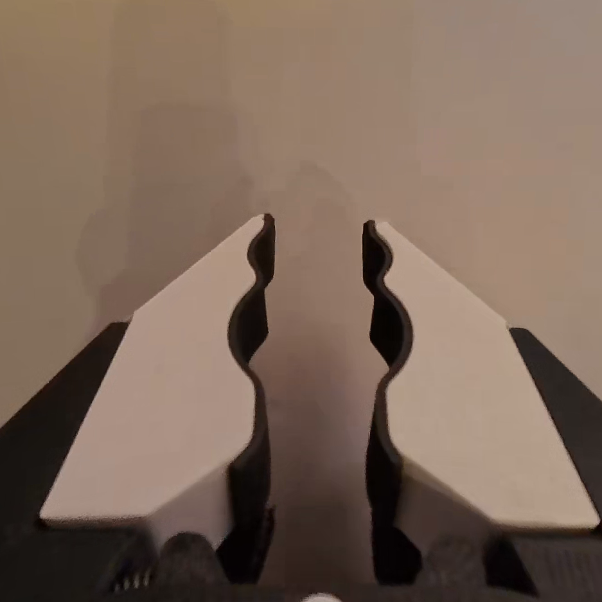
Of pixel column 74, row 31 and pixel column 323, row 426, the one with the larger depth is pixel column 74, row 31.
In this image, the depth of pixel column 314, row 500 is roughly 16 centimeters.
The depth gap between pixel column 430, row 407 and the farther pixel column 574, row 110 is 15 centimeters.
